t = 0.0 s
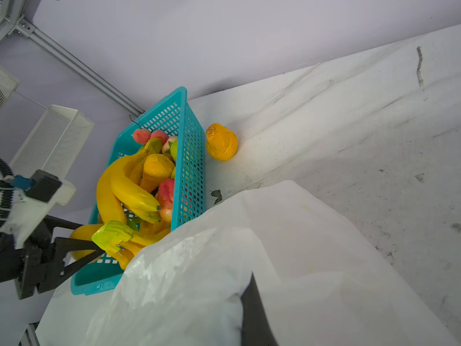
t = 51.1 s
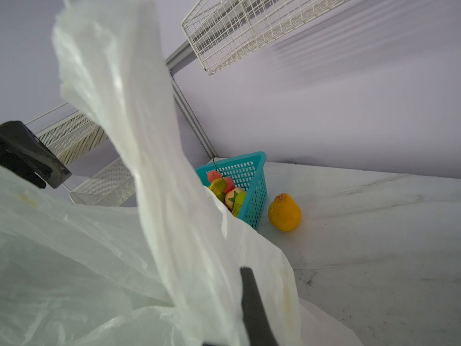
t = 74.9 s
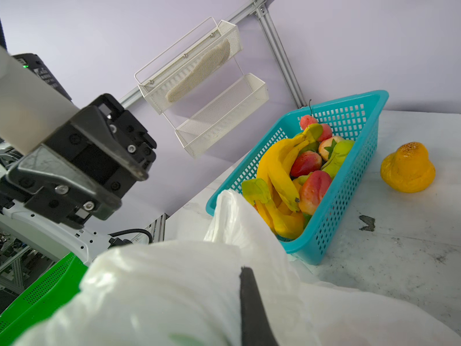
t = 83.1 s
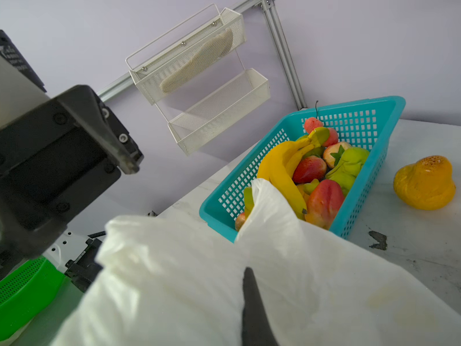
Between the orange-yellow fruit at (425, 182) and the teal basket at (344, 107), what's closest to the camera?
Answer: orange-yellow fruit
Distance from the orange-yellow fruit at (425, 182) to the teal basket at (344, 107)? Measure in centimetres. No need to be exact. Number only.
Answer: 21
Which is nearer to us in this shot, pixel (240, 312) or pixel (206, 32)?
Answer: pixel (240, 312)
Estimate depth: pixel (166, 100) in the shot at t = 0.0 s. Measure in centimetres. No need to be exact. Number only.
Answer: 45
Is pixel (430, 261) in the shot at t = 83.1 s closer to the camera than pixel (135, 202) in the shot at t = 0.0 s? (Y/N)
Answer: Y.
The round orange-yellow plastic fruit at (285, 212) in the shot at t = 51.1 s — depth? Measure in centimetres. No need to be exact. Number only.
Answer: 37
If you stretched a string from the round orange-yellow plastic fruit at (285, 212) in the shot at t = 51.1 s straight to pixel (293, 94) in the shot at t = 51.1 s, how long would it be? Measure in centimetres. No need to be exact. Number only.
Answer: 26
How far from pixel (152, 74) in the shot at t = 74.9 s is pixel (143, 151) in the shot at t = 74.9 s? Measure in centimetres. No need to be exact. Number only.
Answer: 58
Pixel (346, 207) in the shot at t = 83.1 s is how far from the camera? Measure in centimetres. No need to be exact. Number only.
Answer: 23
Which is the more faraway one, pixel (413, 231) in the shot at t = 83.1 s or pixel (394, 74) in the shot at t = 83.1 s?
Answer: pixel (394, 74) in the shot at t = 83.1 s
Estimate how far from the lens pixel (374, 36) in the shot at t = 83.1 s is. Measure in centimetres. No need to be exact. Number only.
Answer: 41
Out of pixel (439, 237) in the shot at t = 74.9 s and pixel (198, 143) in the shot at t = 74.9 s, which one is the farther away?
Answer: pixel (198, 143) in the shot at t = 74.9 s
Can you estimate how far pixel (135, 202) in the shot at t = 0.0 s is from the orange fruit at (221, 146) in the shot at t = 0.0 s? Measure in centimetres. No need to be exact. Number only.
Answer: 18
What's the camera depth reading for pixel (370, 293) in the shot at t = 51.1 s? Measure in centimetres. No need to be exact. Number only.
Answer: 26
